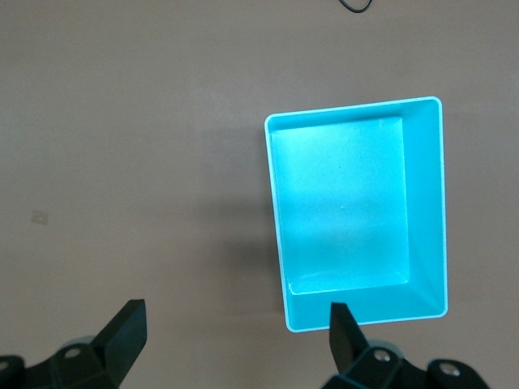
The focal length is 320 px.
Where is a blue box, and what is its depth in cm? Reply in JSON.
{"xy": [426, 203], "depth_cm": 48.1}
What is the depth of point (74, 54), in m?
0.513
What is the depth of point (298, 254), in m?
0.557
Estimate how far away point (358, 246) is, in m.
0.554
